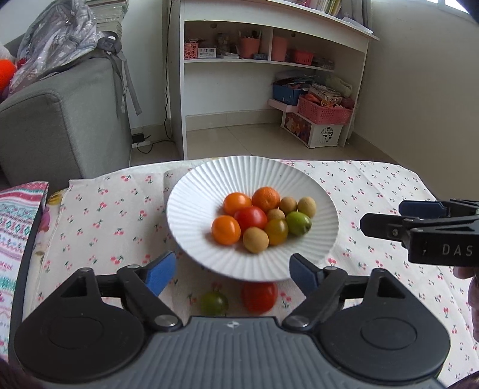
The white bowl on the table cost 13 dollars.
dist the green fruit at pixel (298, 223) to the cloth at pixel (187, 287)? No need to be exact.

~14 cm.

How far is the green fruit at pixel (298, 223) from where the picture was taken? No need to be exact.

~25 cm.

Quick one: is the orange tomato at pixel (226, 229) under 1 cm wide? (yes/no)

No.

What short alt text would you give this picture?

Bowl of colourful produce on a table

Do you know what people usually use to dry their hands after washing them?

A towel

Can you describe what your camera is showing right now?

A white bowl of round orange, red and greenish produce sits on a patterned tablecloth, with two more pieces lying in front of it and a white shelf unit behind.

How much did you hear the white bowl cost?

The white bowl cost 13 dollars.

